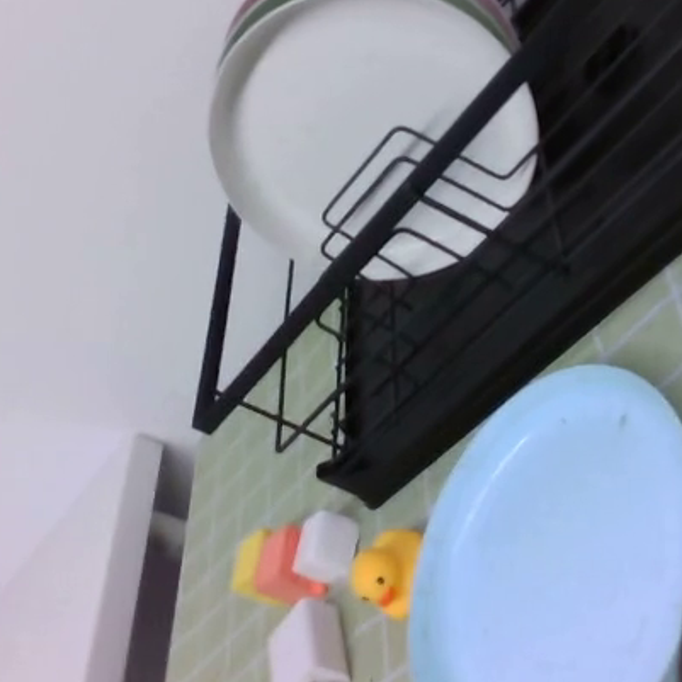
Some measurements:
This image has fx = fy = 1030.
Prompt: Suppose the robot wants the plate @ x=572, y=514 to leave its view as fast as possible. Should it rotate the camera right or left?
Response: left

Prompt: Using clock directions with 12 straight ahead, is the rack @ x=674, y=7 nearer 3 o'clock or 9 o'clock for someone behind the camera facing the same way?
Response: 3 o'clock

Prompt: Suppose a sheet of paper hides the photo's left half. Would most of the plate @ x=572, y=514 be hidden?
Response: no

